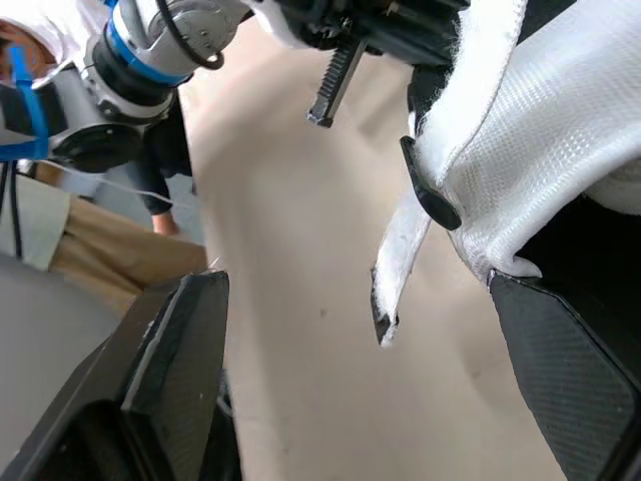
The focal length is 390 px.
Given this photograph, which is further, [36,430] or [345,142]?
[345,142]

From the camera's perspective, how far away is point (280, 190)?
0.823ft

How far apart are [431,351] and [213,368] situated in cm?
8.9

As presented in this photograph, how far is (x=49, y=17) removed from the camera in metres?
0.933

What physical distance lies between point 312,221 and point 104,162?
0.189 meters

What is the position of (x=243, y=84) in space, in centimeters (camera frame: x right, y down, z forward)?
(-6.7, -13.6, 33.6)

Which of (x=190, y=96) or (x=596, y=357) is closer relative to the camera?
(x=596, y=357)

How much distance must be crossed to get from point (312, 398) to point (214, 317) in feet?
0.327

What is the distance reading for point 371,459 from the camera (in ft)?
0.466

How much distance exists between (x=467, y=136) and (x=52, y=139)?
0.300 m

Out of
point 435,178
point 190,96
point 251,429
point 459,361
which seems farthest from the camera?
point 190,96

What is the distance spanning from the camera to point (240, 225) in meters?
0.266

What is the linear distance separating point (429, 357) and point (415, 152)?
0.273 ft

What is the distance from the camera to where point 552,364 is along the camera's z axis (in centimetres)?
7.2

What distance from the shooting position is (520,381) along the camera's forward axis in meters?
0.085

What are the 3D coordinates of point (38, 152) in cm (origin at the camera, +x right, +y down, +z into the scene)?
(-20.3, -6.5, 27.9)

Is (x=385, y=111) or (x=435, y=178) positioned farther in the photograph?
(x=385, y=111)

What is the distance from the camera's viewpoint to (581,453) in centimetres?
6.6

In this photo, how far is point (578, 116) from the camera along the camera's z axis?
7.3cm

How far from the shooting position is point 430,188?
87 millimetres

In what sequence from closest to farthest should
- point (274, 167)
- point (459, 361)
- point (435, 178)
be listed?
1. point (435, 178)
2. point (459, 361)
3. point (274, 167)

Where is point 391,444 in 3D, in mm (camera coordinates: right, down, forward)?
(25, 72, 140)

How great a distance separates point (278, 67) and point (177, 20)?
10.1 centimetres
